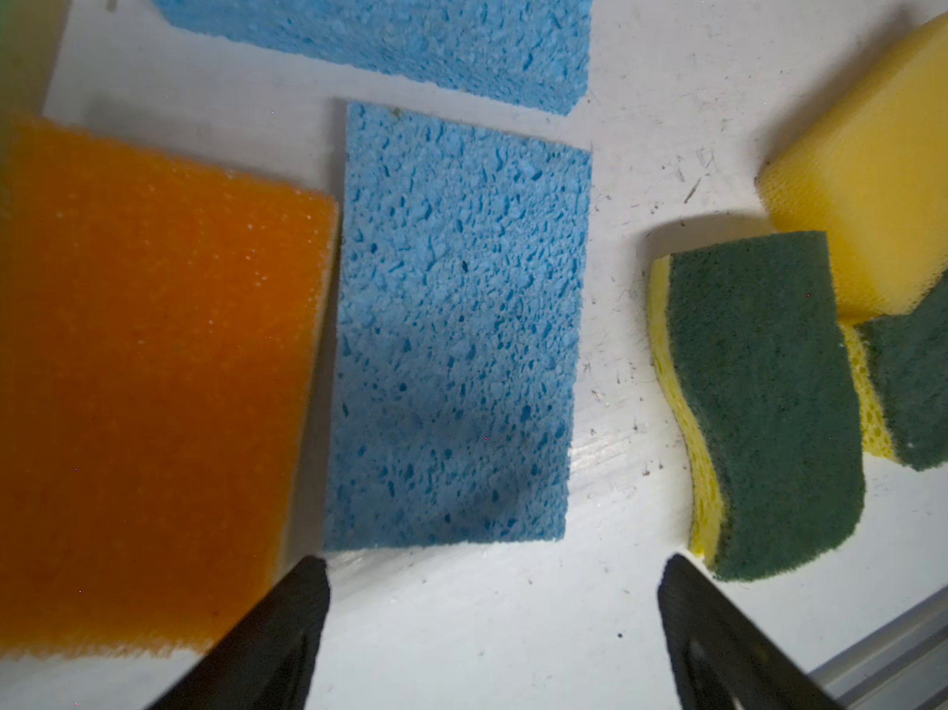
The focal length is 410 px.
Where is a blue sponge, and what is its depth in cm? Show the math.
Location: (466, 203)
Opposite edges: (337, 326), (577, 340)
Size in the image = √((577 - 337)² + (340 - 326)²) = 240 px
True size ≈ 7.3 cm
Depth = focal length · true size / size in the image = 410 · 7.3 / 240 = 12.5 cm
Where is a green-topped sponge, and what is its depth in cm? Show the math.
Location: (751, 357)
Opposite edges: (729, 243), (792, 567)
Size in the image = √((792 - 729)² + (567 - 243)²) = 330 px
True size ≈ 11.0 cm
Depth = focal length · true size / size in the image = 410 · 11.0 / 330 = 13.7 cm
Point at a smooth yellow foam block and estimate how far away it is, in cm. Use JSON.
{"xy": [898, 175], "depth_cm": 14.9}
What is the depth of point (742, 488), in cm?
13.8
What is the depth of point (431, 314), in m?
0.120
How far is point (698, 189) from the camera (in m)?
0.156
